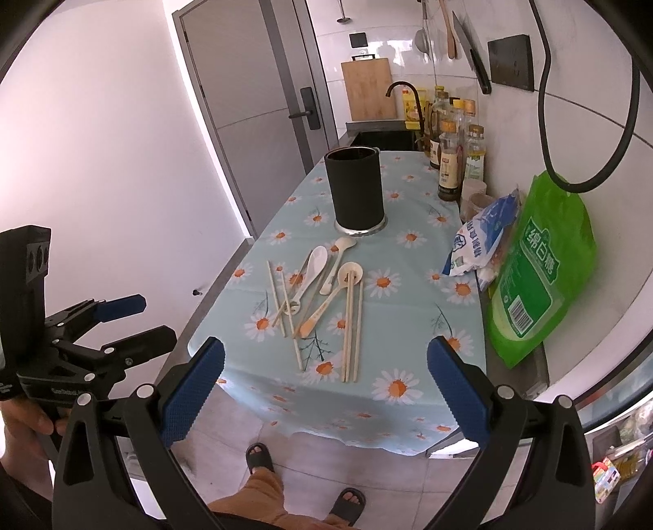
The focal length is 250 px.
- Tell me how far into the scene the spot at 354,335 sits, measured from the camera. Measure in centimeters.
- 35.2 cm
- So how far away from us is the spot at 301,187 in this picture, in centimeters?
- 76.6 cm
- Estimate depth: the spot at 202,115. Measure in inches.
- 55.3 in
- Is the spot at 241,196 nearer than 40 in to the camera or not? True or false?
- False
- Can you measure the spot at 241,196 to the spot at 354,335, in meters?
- 1.829 m
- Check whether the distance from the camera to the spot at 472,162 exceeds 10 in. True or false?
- True
